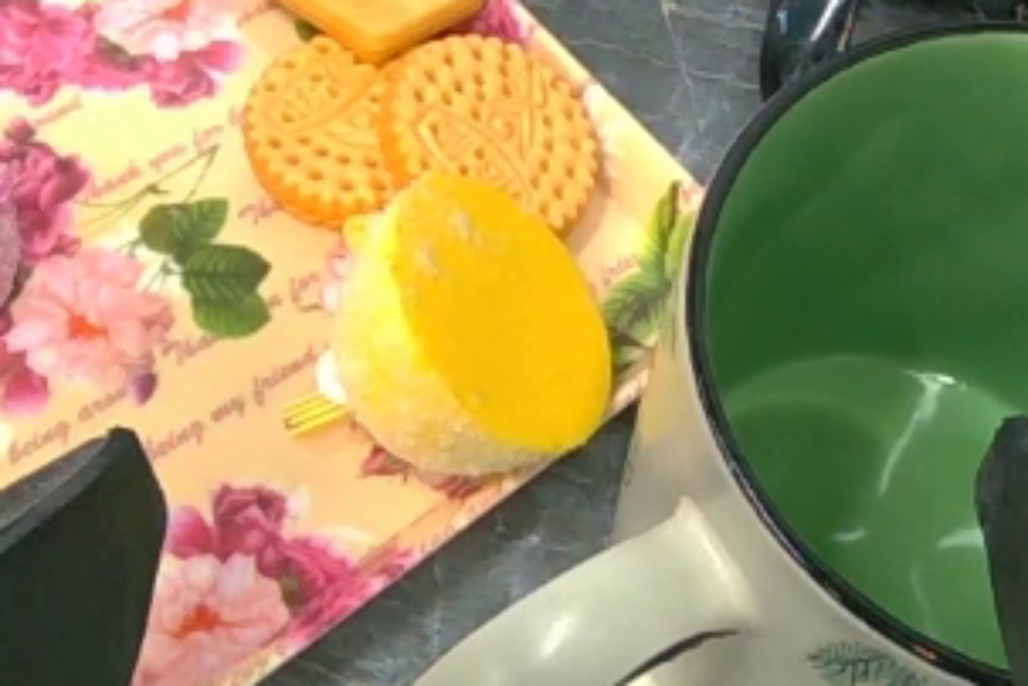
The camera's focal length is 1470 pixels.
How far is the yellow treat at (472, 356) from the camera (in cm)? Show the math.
True size ≈ 5.4 cm
Endpoints: (413, 179), (510, 469)
Apparent size = √((510 − 413)² + (469 − 179)²) = 306 px
Depth = focal length × true size ÷ apparent size = 1470 × 5.4 ÷ 306 = 25.9 cm
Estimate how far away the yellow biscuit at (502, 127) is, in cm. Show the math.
True size ≈ 4.6 cm
Endpoints: (384, 91), (597, 157)
Apparent size = √((597 − 384)² + (157 − 91)²) = 223 px
Depth = focal length × true size ÷ apparent size = 1470 × 4.6 ÷ 223 = 30.3 cm
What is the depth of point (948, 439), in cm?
28.8
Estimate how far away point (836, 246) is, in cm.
25.3
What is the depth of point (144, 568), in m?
0.14
